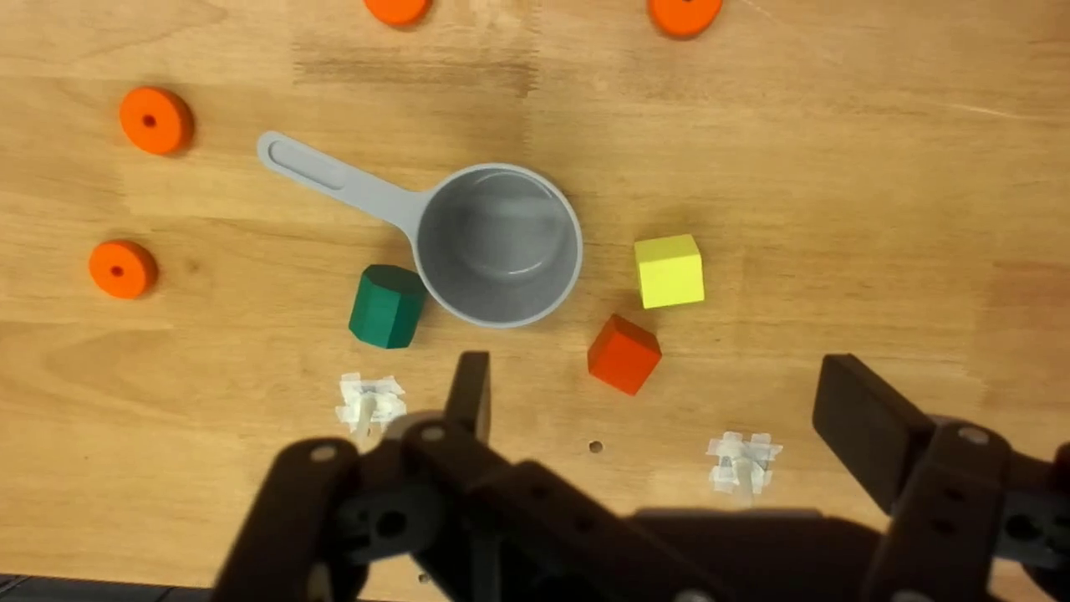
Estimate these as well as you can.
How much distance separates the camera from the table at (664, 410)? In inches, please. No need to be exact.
16 in.
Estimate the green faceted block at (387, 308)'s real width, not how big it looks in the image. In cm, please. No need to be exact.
4 cm.
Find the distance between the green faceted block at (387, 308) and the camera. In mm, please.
346 mm.
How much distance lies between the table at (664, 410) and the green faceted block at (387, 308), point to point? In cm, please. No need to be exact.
19 cm.
